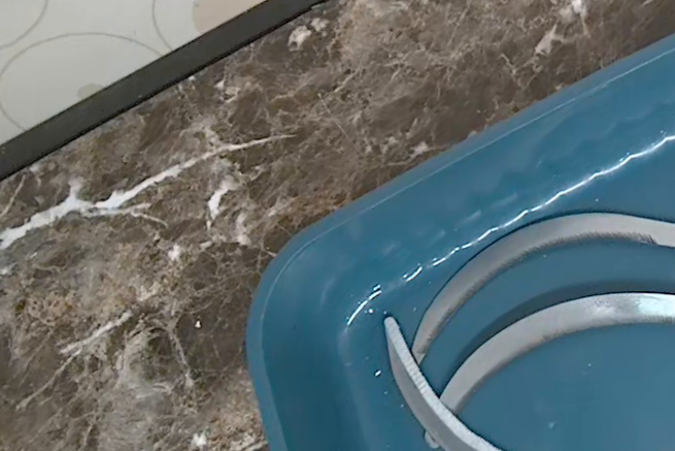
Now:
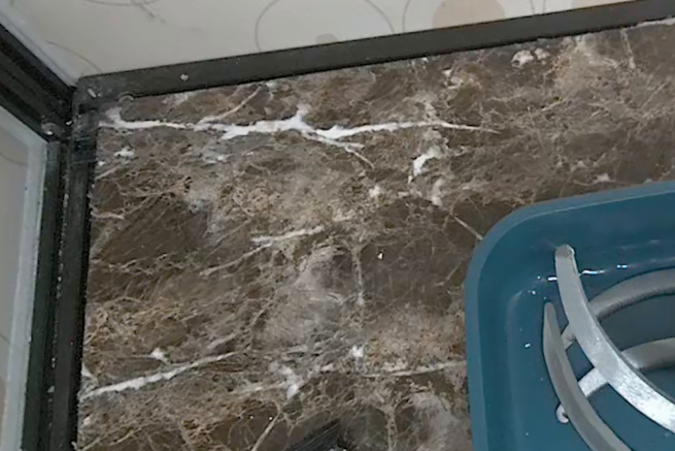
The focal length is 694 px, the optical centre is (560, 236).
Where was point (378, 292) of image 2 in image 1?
[206, 365]
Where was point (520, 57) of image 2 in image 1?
[297, 36]
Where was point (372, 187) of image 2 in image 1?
[171, 248]
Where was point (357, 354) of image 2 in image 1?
[200, 442]
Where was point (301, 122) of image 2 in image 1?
[77, 200]
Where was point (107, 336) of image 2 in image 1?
out of view
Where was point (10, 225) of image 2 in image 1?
out of view
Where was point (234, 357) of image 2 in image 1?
out of view
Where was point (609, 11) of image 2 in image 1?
out of view
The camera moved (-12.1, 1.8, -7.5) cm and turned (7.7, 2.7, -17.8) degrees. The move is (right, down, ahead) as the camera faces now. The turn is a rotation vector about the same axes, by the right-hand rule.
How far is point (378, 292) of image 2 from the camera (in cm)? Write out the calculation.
Match in image 1: (206, 365)
Lens distortion: small, but non-square pixels can throw off triangulation
Estimated depth ≈ 45.3 cm
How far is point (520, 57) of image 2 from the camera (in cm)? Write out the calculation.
Match in image 1: (297, 36)
Lens distortion: small, but non-square pixels can throw off triangulation
Estimated depth ≈ 51.9 cm
